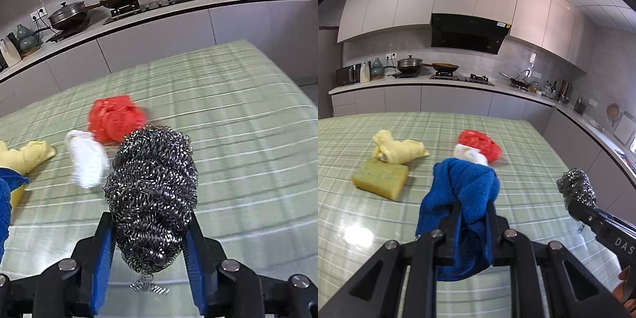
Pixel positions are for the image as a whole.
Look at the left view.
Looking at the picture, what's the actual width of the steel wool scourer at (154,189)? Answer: My estimate is 4.3 cm.
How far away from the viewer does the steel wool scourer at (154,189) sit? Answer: Maybe 10.2 cm.
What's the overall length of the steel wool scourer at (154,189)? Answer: Estimated 6.8 cm.
